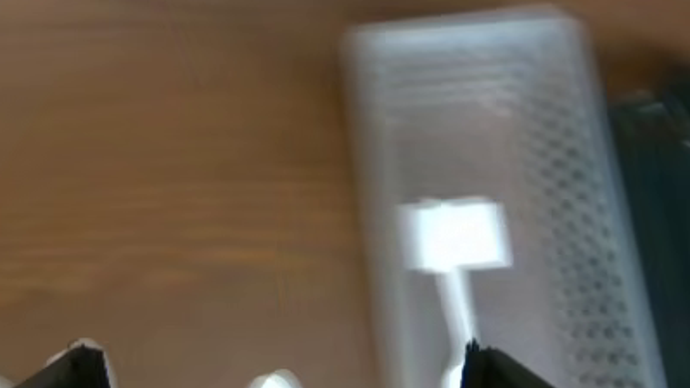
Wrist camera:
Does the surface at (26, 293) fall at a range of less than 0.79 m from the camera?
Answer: Yep.
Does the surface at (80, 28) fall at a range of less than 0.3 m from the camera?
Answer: Nope.
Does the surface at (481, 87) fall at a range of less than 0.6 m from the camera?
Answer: Yep.
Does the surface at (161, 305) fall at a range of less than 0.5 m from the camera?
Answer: Yep.
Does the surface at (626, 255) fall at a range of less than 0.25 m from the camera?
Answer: Nope.
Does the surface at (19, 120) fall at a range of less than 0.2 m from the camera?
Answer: Nope.
